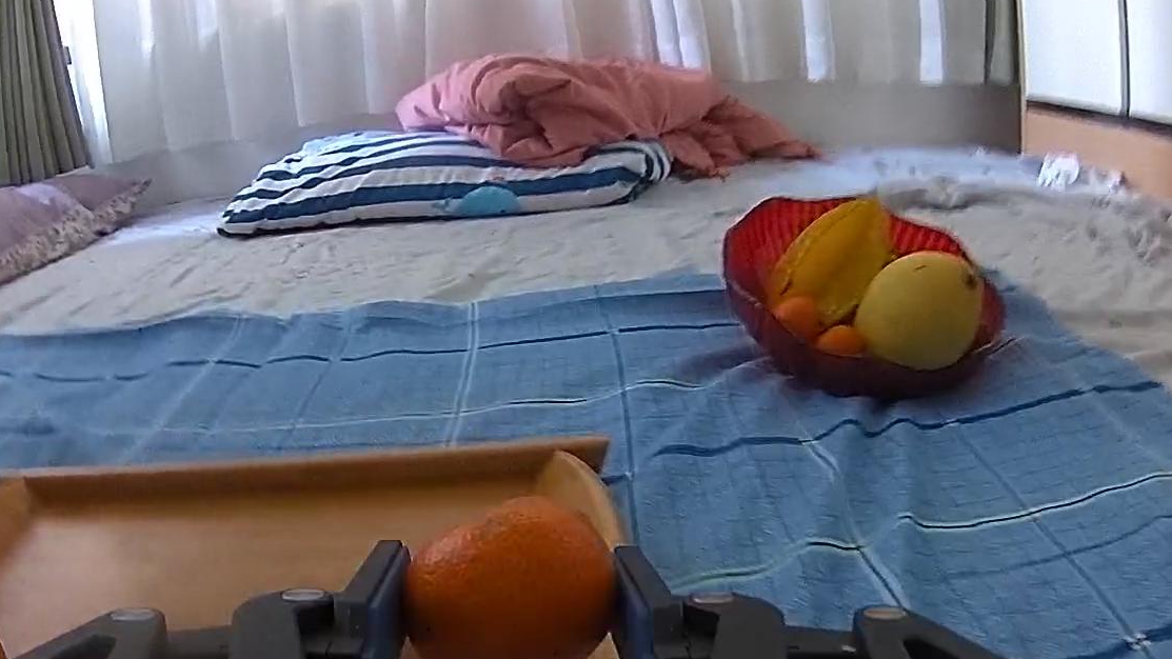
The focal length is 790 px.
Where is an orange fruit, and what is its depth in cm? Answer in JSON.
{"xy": [510, 598], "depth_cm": 11.2}
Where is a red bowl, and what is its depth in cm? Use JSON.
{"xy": [756, 241], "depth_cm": 57.8}
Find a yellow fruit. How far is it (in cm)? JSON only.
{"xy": [919, 313], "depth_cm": 44.5}
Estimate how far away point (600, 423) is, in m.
0.47
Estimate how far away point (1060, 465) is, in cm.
35.4
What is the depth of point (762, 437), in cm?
42.3
